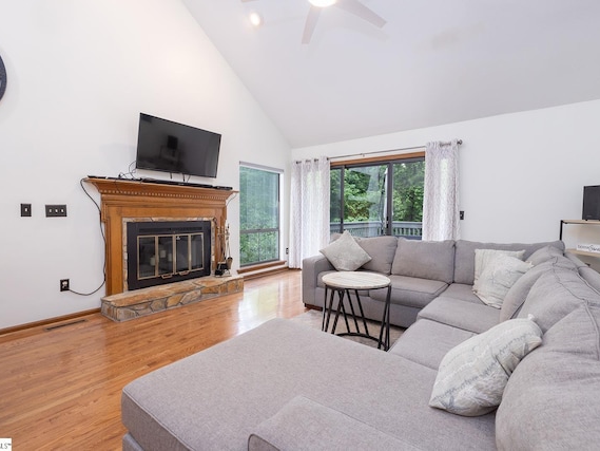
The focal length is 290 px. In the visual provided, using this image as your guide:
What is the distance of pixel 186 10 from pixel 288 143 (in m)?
2.53

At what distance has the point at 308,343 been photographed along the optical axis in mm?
1461

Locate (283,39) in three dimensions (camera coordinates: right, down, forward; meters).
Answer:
(-0.21, -2.40, 3.79)

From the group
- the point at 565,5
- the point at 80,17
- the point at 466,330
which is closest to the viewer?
the point at 466,330

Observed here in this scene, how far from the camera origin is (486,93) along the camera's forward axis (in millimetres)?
3519

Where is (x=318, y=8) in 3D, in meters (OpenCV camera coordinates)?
(0.17, -1.85, 2.49)

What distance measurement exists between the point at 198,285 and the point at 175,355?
4.71 feet

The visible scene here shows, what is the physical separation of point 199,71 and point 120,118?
4.49 feet

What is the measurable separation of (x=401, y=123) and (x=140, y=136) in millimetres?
3512

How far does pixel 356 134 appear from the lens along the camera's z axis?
16.0 feet

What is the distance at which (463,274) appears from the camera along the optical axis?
2.86 meters

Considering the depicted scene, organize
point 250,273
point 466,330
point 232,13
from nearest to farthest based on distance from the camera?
point 466,330
point 232,13
point 250,273

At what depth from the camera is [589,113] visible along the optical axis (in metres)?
3.21

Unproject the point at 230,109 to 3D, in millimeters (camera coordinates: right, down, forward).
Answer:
(-1069, -1795, 4553)

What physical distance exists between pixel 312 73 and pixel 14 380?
14.1 feet

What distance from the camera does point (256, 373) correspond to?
3.98ft

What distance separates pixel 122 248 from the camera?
332cm

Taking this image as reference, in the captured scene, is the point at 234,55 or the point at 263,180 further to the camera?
the point at 263,180

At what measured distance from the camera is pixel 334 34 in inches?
137

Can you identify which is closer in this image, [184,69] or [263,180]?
[184,69]

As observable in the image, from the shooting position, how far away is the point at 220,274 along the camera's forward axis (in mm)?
4203

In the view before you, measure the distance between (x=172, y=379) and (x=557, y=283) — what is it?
1736 mm
